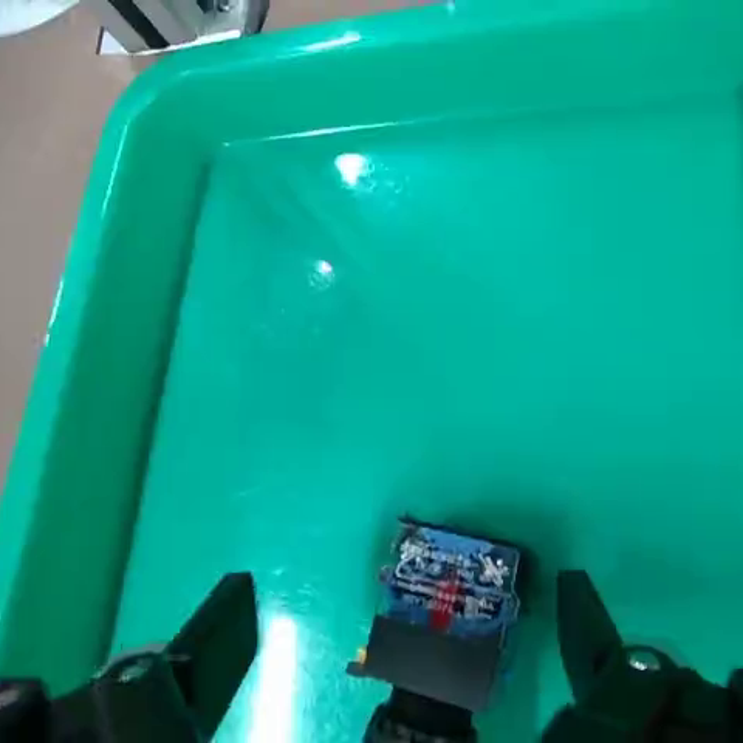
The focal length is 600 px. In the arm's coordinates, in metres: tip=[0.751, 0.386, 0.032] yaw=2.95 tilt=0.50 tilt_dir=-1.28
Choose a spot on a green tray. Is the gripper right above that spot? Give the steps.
Green tray: pixel (568, 282)
Going straight down, the gripper lands at: (411, 584)
Offset right in the image ≈ 0.045 m
Offset up in the image ≈ 0.092 m
Image right, in the arm's axes = (cos(yaw), sin(yaw)) = (cos(2.95), sin(2.95)) = (-0.982, 0.190)
Image up, in the arm's axes = (-sin(yaw), cos(yaw)) = (-0.190, -0.982)
Move = offset right * image right + offset up * image up = 0.045 * (-0.982, 0.190) + 0.092 * (-0.190, -0.982) = (-0.062, -0.082) m
Goal = tip + move = (0.751, 0.386) + (-0.062, -0.082) = (0.689, 0.304) m
Length of the move = sqrt((-0.062)^2 + (-0.082)^2) = 0.103 m
Lined up (within 0.02 m)? 0.103 >= 0.02, so no
